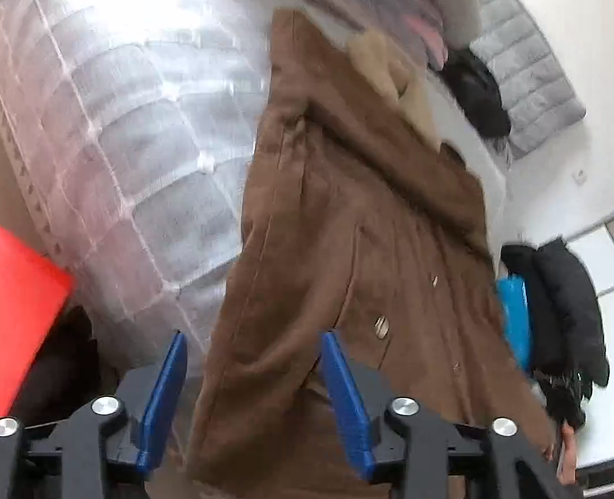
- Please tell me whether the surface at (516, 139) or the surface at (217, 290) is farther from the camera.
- It would be the surface at (516, 139).
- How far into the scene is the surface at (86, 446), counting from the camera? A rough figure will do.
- The depth is 6 centimetres.
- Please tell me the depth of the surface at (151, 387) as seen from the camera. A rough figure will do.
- Roughly 8 centimetres.
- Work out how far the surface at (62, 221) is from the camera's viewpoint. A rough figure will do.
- Close to 31 centimetres.
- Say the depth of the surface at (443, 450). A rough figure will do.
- Around 7 centimetres.
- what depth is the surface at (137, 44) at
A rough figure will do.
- Somewhere near 26 centimetres.
